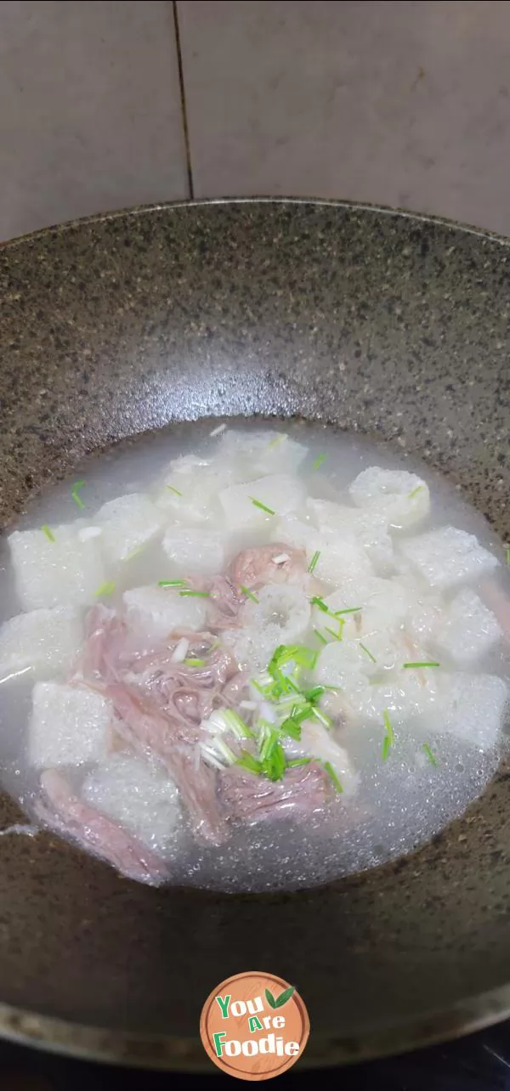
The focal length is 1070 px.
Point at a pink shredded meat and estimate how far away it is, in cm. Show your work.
Location: (96, 830)
Edges: (41, 784), (163, 882)
Span in the image = sqrt((163 - 41)**2 + (882 - 784)**2) = 156 px
True span ~ 5.8 cm
Distance from the camera = focal length * true span / span in the image = 1070 * 5.8 / 156 = 39.8 cm
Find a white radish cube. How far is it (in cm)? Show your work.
Location: (448, 557)
Edges: (401, 551), (497, 563)
Span in the image = sqrt((497 - 401)**2 + (563 - 551)**2) = 97 px
True span ~ 4.3 cm
Distance from the camera = focal length * true span / span in the image = 1070 * 4.3 / 97 = 47.4 cm
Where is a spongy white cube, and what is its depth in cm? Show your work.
Location: (135, 799)
Edges: (99, 766), (173, 833)
Span in the image = sqrt((173 - 99)**2 + (833 - 766)**2) = 100 px
True span ~ 3.8 cm
Distance from the camera = focal length * true span / span in the image = 1070 * 3.8 / 100 = 40.7 cm
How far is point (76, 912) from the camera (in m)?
0.377
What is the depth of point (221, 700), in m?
0.429
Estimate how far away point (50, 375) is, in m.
0.519
